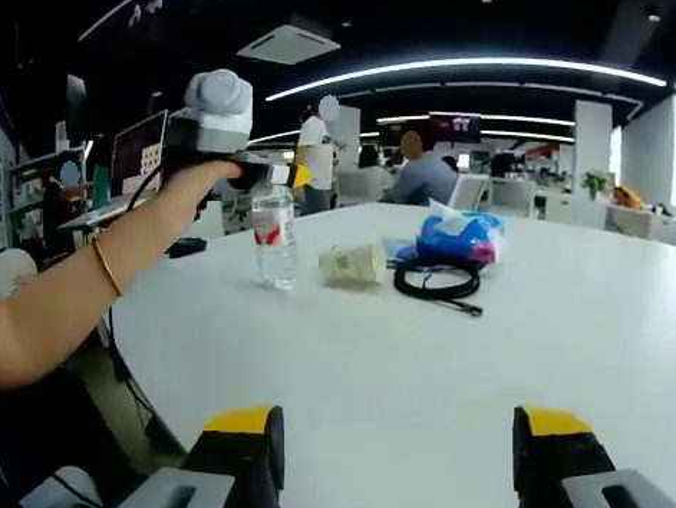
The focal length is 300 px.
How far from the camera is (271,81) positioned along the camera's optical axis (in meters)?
4.921

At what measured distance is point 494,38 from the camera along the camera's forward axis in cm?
282.4

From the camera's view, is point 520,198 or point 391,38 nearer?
point 520,198

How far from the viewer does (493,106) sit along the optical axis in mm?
4869

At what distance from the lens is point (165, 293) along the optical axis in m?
0.442

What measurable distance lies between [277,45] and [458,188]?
3.362 meters

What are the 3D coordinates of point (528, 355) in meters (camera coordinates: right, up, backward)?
(0.176, -0.094, -0.232)

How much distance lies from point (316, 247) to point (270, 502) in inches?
23.49

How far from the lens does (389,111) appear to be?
573.0 cm

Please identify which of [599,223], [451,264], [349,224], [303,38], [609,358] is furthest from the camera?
[303,38]

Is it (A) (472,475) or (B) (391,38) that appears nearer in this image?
(A) (472,475)

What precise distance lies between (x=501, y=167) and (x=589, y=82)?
333.9 cm

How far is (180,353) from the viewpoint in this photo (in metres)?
0.277

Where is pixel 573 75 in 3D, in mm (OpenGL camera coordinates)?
(3522, 3014, -3132)

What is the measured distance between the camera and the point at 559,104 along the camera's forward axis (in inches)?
163.55

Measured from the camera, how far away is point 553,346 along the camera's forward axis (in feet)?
0.778

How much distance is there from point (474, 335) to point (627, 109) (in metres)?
6.717

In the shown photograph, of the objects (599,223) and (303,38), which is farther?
(303,38)

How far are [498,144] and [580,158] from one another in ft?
5.365

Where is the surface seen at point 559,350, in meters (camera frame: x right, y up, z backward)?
(0.212, -0.093, -0.228)

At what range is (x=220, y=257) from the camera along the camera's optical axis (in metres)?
0.624

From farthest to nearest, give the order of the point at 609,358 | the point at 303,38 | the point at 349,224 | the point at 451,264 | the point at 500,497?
the point at 303,38
the point at 349,224
the point at 451,264
the point at 609,358
the point at 500,497

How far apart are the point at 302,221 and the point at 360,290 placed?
611mm
